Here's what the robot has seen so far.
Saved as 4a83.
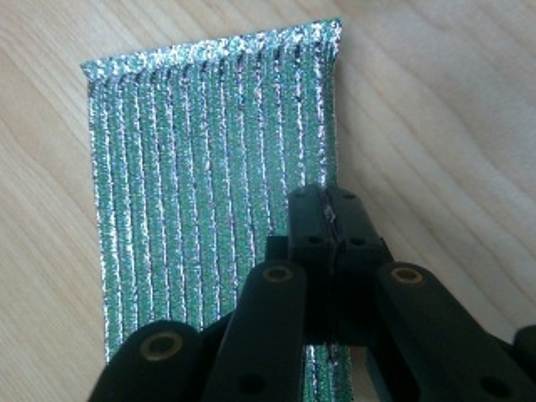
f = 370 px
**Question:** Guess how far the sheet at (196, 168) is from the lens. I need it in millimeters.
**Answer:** 118 mm

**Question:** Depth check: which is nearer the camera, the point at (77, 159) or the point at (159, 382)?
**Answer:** the point at (159, 382)

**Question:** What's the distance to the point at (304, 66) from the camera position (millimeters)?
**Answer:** 100 mm

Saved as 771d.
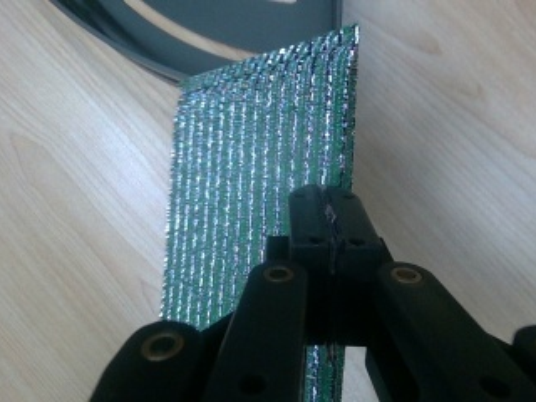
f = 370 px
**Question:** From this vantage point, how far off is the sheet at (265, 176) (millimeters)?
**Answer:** 142 mm

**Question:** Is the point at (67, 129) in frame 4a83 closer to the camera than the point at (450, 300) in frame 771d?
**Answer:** no

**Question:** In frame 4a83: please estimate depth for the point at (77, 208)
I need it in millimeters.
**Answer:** 150 mm

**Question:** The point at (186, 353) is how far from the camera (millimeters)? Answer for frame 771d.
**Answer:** 56 mm

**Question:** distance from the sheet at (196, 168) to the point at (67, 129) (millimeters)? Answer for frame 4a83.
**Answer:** 68 mm

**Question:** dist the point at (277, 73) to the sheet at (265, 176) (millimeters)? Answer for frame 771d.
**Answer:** 40 mm

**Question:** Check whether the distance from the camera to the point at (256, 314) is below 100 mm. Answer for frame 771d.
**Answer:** yes

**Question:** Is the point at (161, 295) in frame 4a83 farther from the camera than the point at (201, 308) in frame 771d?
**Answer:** no

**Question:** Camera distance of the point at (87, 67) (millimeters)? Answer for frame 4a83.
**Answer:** 135 mm

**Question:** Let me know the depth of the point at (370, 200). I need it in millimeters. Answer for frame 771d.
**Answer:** 209 mm

